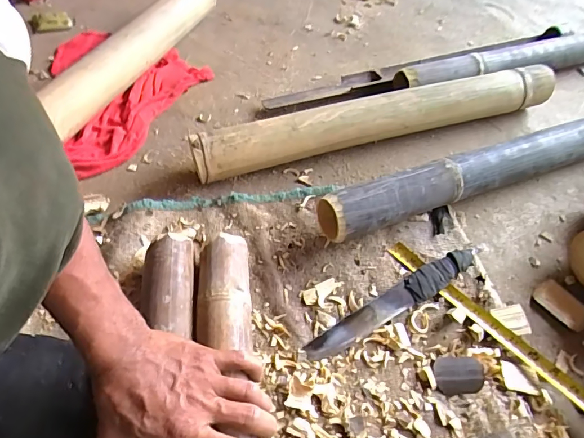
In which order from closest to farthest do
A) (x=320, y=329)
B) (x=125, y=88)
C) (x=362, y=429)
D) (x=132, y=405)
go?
(x=132, y=405), (x=362, y=429), (x=320, y=329), (x=125, y=88)

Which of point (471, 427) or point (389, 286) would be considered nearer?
point (471, 427)

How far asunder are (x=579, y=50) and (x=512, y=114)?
252 millimetres

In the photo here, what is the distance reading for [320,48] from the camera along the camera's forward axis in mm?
814

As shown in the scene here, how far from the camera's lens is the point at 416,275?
0.536 meters

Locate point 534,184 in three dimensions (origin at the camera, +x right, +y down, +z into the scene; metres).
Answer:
(0.381, -0.054, 0.658)

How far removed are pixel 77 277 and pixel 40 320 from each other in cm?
20.9

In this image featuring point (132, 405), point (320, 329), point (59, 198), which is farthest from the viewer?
point (320, 329)

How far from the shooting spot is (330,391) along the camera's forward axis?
1.505ft

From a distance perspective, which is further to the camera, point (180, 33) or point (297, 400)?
point (180, 33)

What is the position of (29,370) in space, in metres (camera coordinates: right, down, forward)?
(-0.261, 0.150, 0.417)

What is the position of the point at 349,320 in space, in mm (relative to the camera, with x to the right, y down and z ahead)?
(70, 122, 508)

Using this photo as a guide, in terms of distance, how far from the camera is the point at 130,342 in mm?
357

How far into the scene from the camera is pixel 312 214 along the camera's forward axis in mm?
596

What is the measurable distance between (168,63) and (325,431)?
0.620 meters

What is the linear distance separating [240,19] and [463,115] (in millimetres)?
458

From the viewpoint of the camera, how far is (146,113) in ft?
2.181

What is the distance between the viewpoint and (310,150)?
2.009ft

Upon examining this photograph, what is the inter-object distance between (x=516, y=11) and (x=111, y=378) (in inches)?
43.17

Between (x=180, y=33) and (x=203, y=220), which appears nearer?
(x=203, y=220)

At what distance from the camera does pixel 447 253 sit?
559 mm

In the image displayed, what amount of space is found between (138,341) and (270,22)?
68.6cm

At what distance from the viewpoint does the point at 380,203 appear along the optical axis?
52.7cm
